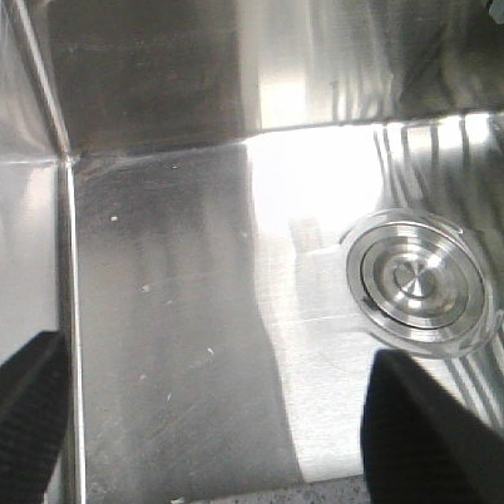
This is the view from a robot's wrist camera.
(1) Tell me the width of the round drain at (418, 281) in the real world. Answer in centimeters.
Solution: Probably around 11.5 centimeters.
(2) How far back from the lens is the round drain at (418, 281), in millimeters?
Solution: 505 millimeters from the camera.
